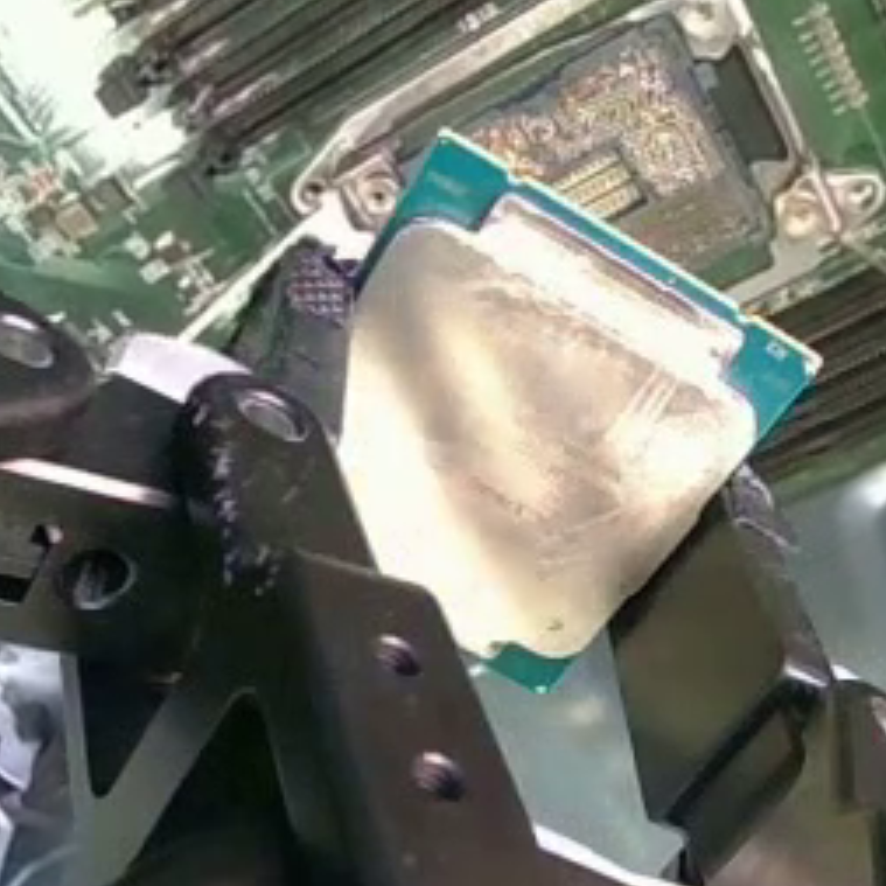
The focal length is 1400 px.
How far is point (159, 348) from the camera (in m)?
0.13
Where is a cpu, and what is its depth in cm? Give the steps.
Position in the image: (548, 435)
Endpoints: (352, 319), (686, 531)
Size in the image = sqrt((686 - 352)^2 + (531 - 319)^2) = 396 px
True size ≈ 4.2 cm
Distance from the camera = focal length * true size / size in the image = 1400 * 4.2 / 396 = 14.8 cm
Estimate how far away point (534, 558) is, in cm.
15.0
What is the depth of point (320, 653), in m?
0.08
